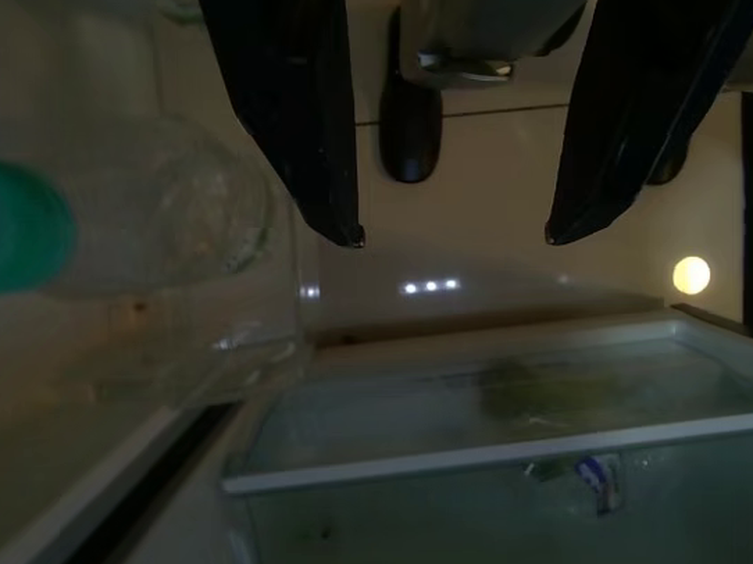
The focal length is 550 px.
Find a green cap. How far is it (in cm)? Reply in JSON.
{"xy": [21, 220], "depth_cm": 12.6}
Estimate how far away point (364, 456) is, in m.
0.432
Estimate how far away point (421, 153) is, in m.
0.654
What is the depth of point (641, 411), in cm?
45.2
